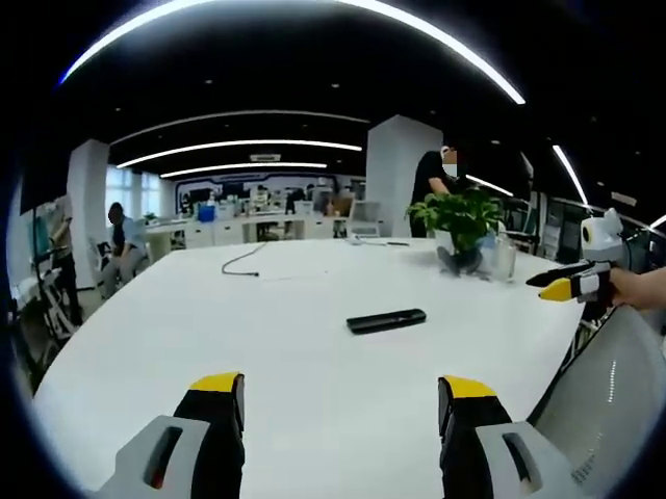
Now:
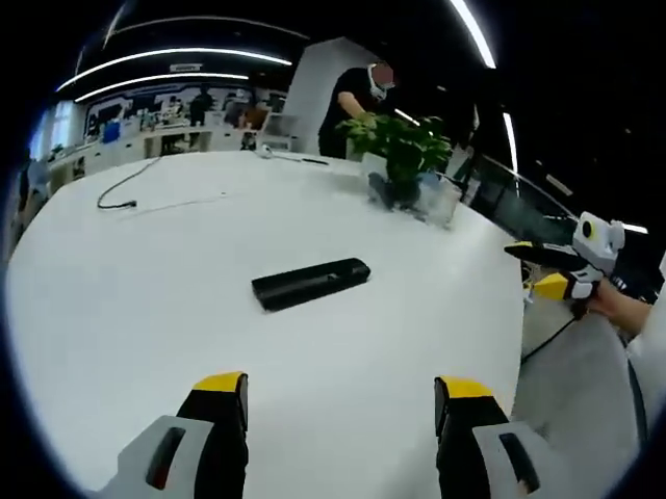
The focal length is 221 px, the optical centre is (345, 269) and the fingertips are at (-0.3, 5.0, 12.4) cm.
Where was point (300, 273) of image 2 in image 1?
[378, 316]
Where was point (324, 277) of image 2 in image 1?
[393, 319]
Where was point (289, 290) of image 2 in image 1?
[369, 325]
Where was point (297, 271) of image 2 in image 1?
[376, 315]
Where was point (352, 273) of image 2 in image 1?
[412, 317]
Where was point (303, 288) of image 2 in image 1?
[378, 324]
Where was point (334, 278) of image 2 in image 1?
[400, 319]
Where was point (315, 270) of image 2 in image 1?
[388, 315]
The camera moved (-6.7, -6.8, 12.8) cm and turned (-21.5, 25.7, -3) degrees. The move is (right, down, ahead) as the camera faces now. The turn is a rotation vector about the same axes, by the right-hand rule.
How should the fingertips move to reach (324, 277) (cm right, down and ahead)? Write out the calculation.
Same point in image 1: (393, 319)
Lens distortion: too large to triangulate
Depth ≈ 25.3 cm
Right of the camera = (x - centre x) · depth / focal length = (324 - 345) · 25.3 / 221 = -2.4 cm
Down from the camera = (y - centre y) · depth / focal length = (277 - 269) · 25.3 / 221 = 0.9 cm
Offset = (right, down, depth) - fingertips = (-2.4, 0.9, 25.3) - (-0.3, 5.0, 12.4) = (-2.1, -4.1, 12.9) cm
Between the fingers? no
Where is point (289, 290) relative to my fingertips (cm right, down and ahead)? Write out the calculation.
Same point in image 1: (369, 325)
Lens distortion: small
With the camera's turn undone = (369, 325) rotated by (21.5, -25.7, 3) degrees = (265, 239)
Shift in y = 239 - 290 = -51 px
Pixels from centre = 239 - 269 = -30 px
Depth = (focal length · move down - pixels from centre · move ahead) / shift = (221 · (-6.8) - (-30) · 12.8) / (-51) = (-1502.8 - (-384)) / (-51) = -1118.8 / (-51) = 21.9 cm
Right of the camera ≈ -5.7 cm
Down from the camera ≈ 2.2 cm
Offset = (right, down, depth) - fingertips = (-5.7, 2.2, 21.9) - (-0.3, 5.0, 12.4) = (-5.4, -2.8, 9.5) cm
Between the fingers? no
